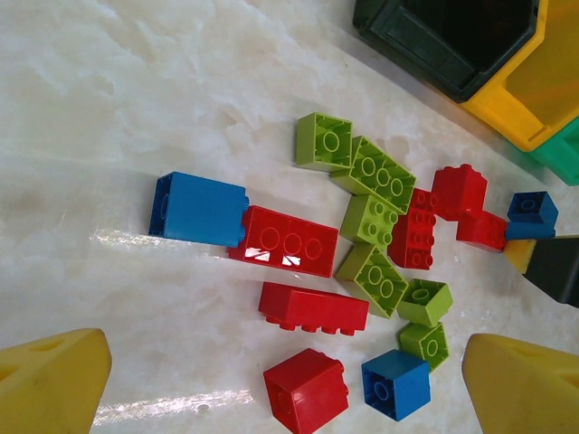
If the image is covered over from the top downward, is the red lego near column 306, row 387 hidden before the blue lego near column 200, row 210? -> no
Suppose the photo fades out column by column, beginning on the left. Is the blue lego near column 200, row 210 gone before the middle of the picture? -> yes
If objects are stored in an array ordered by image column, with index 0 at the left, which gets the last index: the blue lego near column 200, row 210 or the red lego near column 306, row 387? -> the red lego
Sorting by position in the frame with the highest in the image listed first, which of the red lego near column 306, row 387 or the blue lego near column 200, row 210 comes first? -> the blue lego
